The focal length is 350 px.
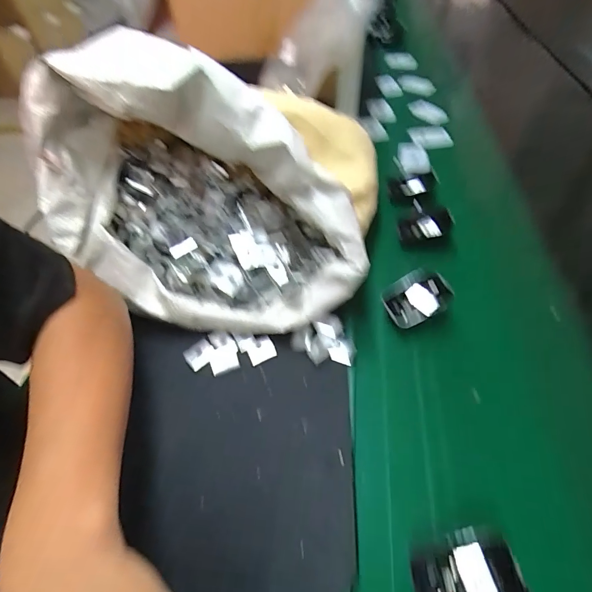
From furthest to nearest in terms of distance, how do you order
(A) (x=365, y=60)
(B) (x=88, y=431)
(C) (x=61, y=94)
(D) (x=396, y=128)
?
(A) (x=365, y=60) > (D) (x=396, y=128) > (C) (x=61, y=94) > (B) (x=88, y=431)

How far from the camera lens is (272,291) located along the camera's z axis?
371 mm

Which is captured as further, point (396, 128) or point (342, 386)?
point (396, 128)

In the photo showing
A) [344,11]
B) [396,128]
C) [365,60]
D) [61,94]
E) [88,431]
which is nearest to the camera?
[88,431]

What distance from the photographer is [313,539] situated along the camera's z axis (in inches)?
10.60

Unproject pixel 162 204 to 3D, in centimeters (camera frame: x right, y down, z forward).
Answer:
(-15.7, -10.8, 41.4)

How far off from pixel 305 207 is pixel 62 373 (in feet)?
0.819

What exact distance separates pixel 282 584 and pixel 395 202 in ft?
1.560

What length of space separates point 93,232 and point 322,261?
0.239 m

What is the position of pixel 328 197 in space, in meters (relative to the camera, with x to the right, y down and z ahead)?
(0.031, -0.093, 0.333)

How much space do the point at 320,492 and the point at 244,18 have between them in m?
0.931

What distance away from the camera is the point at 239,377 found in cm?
35.6

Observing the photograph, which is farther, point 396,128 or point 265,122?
point 396,128

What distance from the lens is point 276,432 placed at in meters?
0.322

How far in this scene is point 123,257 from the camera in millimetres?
365

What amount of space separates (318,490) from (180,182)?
36.3cm

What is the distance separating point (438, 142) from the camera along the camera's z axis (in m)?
0.665

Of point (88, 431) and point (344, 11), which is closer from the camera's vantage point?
point (88, 431)

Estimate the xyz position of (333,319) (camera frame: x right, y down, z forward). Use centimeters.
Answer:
(4.1, 2.5, 38.1)

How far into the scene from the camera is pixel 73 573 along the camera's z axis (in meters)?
0.185

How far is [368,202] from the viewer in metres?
0.439

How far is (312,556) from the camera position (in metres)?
0.263

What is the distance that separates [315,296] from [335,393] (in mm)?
98
